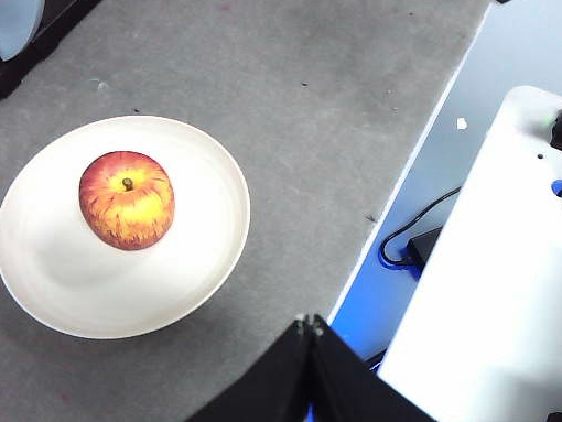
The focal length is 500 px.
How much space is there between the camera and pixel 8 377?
1.255ft

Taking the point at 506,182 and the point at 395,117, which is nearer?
the point at 506,182

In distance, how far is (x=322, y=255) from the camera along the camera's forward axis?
42.4cm

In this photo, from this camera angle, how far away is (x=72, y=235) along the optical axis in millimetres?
429

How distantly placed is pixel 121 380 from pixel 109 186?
0.146 metres

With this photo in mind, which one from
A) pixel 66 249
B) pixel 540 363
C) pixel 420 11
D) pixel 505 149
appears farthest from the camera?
pixel 420 11

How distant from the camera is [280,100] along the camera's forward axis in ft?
1.634

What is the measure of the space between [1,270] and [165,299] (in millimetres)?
127

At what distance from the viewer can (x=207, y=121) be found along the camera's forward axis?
48.8 cm

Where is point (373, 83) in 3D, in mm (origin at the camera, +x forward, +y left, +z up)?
(508, -93, 129)

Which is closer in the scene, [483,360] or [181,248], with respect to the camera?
[483,360]

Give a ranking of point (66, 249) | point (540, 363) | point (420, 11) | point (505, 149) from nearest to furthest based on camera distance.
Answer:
point (540, 363) → point (66, 249) → point (505, 149) → point (420, 11)

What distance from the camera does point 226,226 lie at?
0.427m

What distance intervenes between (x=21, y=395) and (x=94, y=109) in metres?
0.261

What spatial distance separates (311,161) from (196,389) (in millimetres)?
222

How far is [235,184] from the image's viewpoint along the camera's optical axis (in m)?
0.436

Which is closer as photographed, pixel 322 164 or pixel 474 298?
pixel 474 298

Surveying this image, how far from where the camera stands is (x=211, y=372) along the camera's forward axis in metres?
0.381

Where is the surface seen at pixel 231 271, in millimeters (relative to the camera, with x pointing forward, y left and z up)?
(419, 41, -51)

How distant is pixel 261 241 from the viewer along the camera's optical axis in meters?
0.431

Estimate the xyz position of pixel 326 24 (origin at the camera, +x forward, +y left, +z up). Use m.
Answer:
(0.543, -0.049, 0.199)

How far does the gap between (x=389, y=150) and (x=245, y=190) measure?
145mm

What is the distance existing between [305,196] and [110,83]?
0.227 metres
